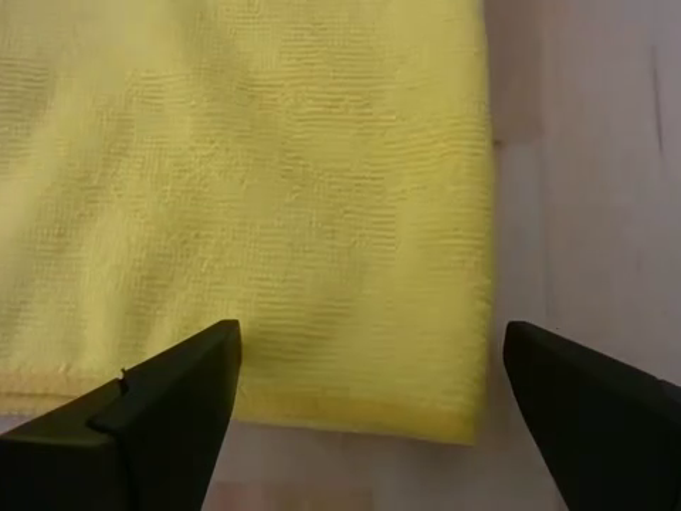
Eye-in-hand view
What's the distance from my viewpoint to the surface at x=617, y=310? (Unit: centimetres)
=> Depth: 11.8 centimetres.
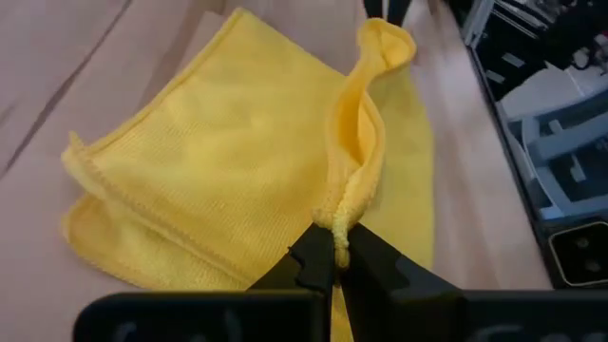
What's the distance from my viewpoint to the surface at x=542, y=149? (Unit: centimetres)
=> Depth: 113.0 centimetres.
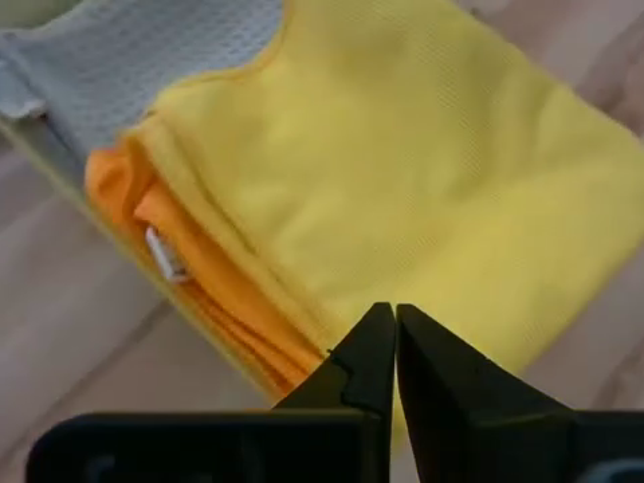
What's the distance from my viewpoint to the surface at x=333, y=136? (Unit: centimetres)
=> Depth: 19.4 centimetres.
